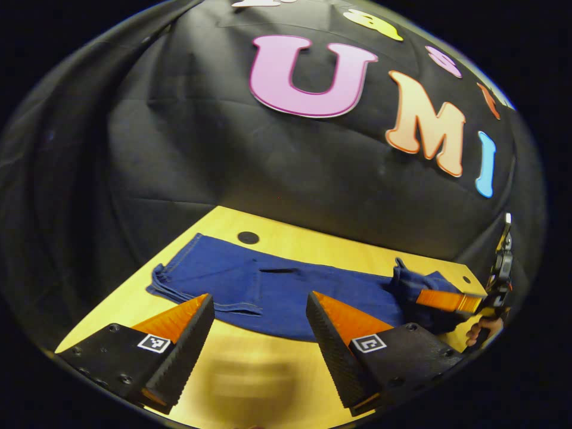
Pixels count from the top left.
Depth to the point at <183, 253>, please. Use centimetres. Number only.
32.3
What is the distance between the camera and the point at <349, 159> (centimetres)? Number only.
44.3
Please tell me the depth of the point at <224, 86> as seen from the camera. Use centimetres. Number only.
37.7
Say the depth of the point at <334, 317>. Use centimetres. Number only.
10.6
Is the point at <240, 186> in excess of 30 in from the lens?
no
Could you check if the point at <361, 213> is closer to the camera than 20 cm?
no
